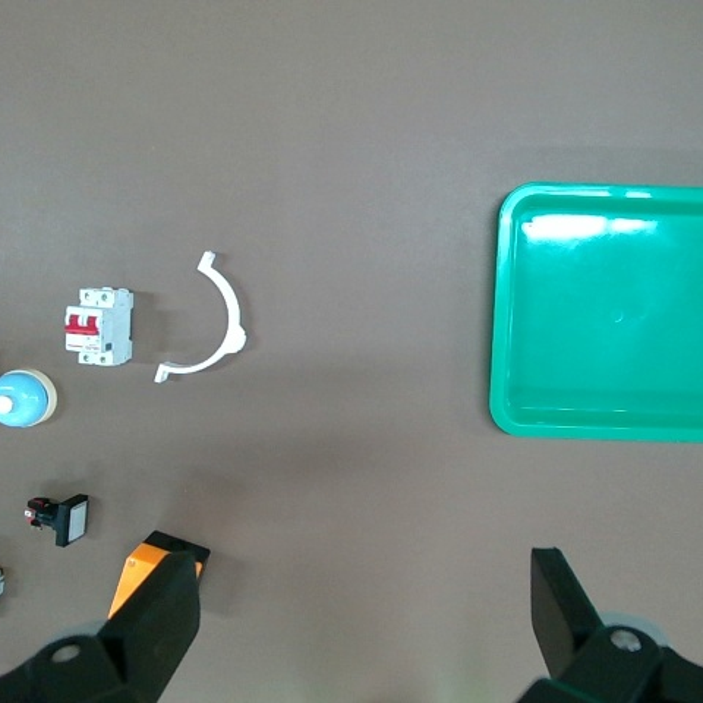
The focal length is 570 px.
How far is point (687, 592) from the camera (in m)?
0.653
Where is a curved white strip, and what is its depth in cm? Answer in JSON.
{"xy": [233, 340], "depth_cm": 60.4}
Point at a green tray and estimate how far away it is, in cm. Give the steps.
Pixel: (653, 318)
Edge pixels: (652, 439), (661, 187)
Span in the image = sqrt((661 - 652)^2 + (439 - 187)^2) = 252 px
Actual span ≈ 26.2 cm
Distance = focal length * actual span / span in the image = 570 * 26.2 / 252 = 59.3 cm
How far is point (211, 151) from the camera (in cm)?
59.5
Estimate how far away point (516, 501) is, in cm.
64.1
